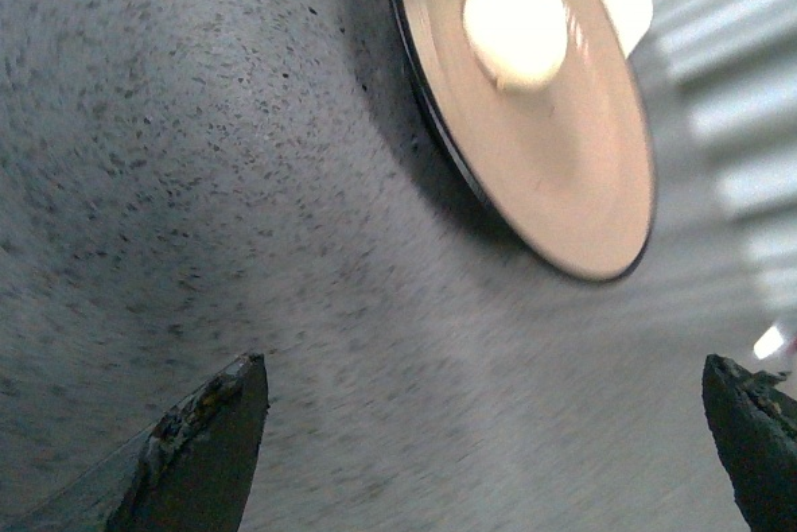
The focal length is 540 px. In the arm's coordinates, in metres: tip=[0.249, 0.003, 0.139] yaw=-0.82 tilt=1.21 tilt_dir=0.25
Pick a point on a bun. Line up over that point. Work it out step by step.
Bun: pixel (514, 28)
Going straight down, the gripper lands at: (202, 411)
Error right in the image ~ 0.081 m
Error up in the image ~ 0.178 m
Image right, in the arm's axes = (cos(yaw), sin(yaw)) = (cos(-0.82), sin(-0.82)) = (0.682, -0.731)
Image up, in the arm's axes = (-sin(yaw), cos(yaw)) = (0.731, 0.682)
Move = error right * image right + error up * image up = 0.081 * (0.682, -0.731) + 0.178 * (0.731, 0.682) = (0.185, 0.062) m
New position = tip + move = (0.249, 0.003) + (0.185, 0.062) = (0.434, 0.065) m
Length of the move = sqrt(0.185**2 + 0.062**2) = 0.195 m
Lined up before moving (within 0.02 m)? 0.195 >= 0.02, so no
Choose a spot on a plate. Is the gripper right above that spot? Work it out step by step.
Plate: pixel (572, 179)
Going straight down, the gripper lands at: (202, 411)
Error right in the image ~ 0.181 m
Error up in the image ~ 0.153 m
Image right, in the arm's axes = (cos(yaw), sin(yaw)) = (cos(-0.82), sin(-0.82)) = (0.682, -0.731)
Image up, in the arm's axes = (-sin(yaw), cos(yaw)) = (0.731, 0.682)
Move = error right * image right + error up * image up = 0.181 * (0.682, -0.731) + 0.153 * (0.731, 0.682) = (0.235, -0.028) m
New position = tip + move = (0.249, 0.003) + (0.235, -0.028) = (0.484, -0.025) m
Length of the move = sqrt(0.235**2 + (-0.028)**2) = 0.237 m
Lined up (within 0.02 m)? 0.237 >= 0.02, so no
